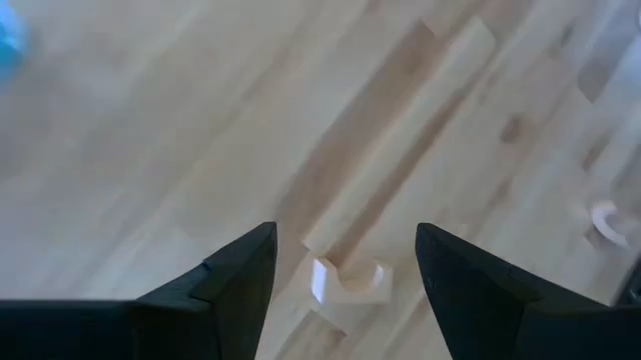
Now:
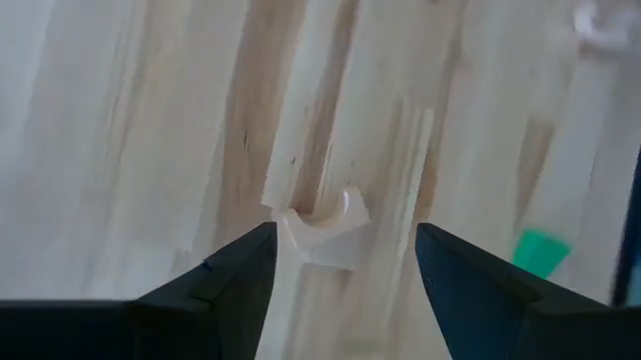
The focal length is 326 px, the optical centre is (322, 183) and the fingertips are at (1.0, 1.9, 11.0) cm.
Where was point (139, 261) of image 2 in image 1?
[173, 249]
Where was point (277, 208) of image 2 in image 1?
[314, 252]
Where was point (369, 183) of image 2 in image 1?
[395, 265]
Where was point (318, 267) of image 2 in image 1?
[324, 321]
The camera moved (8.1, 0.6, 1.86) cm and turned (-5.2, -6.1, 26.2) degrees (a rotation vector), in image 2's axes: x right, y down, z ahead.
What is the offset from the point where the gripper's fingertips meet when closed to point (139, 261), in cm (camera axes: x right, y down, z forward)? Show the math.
Same point in image 1: (173, 249)
Lens distortion: small
With the camera's turn undone = (173, 249) rotated by (5.2, 6.1, -26.2) degrees = (250, 266)
Shift in x = 250 - 139 = 111 px
Pixels from centre = 250 - 322 = -72 px
Depth = (focal length * move right - pixels from centre * move ahead) / shift = (326 * 8.1 - (-72) * 1.86) / 111 = (2640.6 - (-133.92)) / 111 = 2774.52 / 111 = 25.0 cm
Right of the camera ≈ -14.2 cm
Down from the camera ≈ 6.1 cm
From the fingertips = (right, down, depth) - fingertips = (-14.2, 6.1, 25.0) - (1.0, 1.9, 11.0) = (-15.2, 4.2, 14.0) cm
Would the fingertips close on that exact spot? no
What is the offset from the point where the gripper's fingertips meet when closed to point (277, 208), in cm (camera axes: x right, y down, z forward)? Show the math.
Same point in image 1: (314, 252)
Lens distortion: small
With the camera's turn undone = (314, 252) rotated by (5.2, 6.1, -26.2) degrees = (372, 212)
Shift in x = 372 - 277 = 95 px
Pixels from centre = 372 - 322 = 50 px
Depth = (focal length * move right - pixels from centre * move ahead) / shift = (326 * 8.1 - 50 * 1.86) / 95 = (2640.6 - 93) / 95 = 2547.6 / 95 = 26.8 cm
Right of the camera = (x - centre x) * depth / focal length = (277 - 322) * 26.8 / 326 = -3.7 cm
Down from the camera = (y - centre y) * depth / focal length = (208 - 183) * 26.8 / 326 = 2.1 cm
From the fingertips = (right, down, depth) - fingertips = (-3.7, 2.1, 26.8) - (1.0, 1.9, 11.0) = (-4.7, 0.2, 15.8) cm
Would the fingertips close on that exact spot? no
